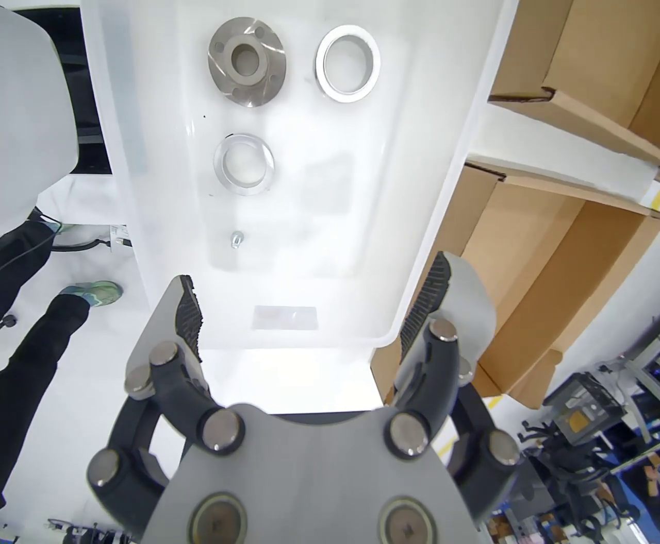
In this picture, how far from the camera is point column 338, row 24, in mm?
Roughly 173mm
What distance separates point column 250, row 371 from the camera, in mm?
Roughly 380mm
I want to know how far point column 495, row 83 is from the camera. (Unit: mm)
Roughly 190mm
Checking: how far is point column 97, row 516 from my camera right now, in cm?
Roughly 254.9cm
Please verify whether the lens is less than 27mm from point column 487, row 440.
No
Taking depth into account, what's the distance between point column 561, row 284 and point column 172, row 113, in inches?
Roughly 18.7in
